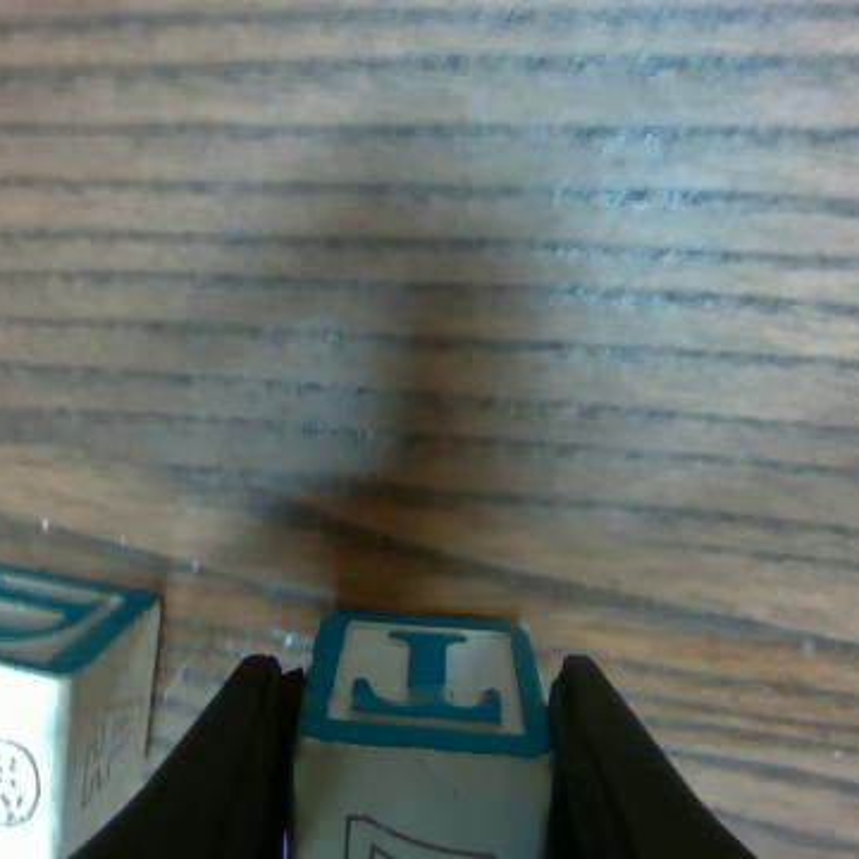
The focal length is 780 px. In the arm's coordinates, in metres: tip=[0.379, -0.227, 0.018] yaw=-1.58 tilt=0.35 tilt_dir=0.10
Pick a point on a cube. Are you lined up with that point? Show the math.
Cube: pixel (425, 731)
Spot straight below the gripper: (391, 705)
Offset right in the image ≈ 0.004 m
Offset up in the image ≈ 0.005 m, after correcting for the viewing angle (in raw pixels, the point is below the landing spot)
Image right, in the arm's axes = (cos(yaw), sin(yaw)) = (cos(-1.58), sin(-1.58)) = (-0.009, -1.000)
Image up, in the arm's axes = (-sin(yaw), cos(yaw)) = (1.000, -0.009)
Move = offset right × image right + offset up × image up = 0.004 × (-0.009, -1.000) + 0.005 × (1.000, -0.009) = (0.005, -0.004) m
Goal = tip + move = (0.379, -0.227) + (0.005, -0.004) = (0.384, -0.231) m
Length of the move = √(0.005² + (-0.004)²) = 0.006 m
Lined up (within 0.02 m)? 0.006 < 0.02, so yes
